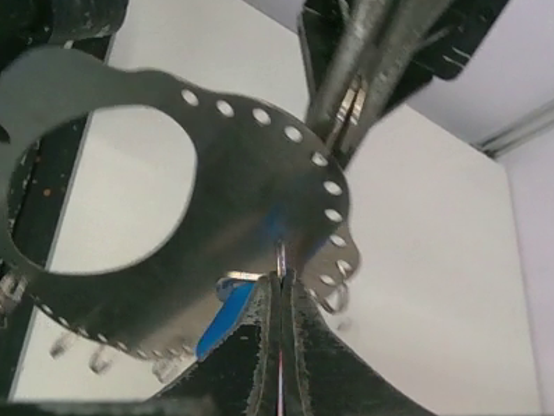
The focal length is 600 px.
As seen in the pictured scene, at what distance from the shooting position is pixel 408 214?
2.702 ft

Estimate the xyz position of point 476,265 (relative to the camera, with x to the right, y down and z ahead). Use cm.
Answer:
(29.4, 8.5, 87.9)

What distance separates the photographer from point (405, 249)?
79.0cm

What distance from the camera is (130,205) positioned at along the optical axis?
0.563 meters

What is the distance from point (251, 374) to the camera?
84 millimetres

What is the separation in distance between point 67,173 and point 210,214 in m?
0.414

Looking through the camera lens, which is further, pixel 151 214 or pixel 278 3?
pixel 278 3

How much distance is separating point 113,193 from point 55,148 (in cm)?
6.4

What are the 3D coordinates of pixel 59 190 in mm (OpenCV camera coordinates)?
(-190, -15, 528)

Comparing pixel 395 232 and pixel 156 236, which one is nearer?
pixel 156 236

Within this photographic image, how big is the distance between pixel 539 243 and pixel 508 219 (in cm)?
6.5

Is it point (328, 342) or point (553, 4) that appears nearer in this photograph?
point (328, 342)

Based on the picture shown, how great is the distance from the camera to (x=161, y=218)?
0.579m

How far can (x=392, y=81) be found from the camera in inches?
6.04

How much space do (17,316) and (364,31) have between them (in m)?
0.406

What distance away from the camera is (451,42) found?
0.201 m

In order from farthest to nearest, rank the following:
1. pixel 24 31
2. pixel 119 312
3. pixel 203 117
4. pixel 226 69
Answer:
1. pixel 226 69
2. pixel 24 31
3. pixel 119 312
4. pixel 203 117

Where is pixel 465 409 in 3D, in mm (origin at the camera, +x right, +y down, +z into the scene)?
(235, 252, 741)

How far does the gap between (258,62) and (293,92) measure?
0.059m

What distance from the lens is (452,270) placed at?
83.9 cm

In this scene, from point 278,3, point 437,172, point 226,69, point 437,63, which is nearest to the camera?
point 437,63

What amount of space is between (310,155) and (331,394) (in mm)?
83

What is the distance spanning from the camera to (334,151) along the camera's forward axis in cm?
15.4
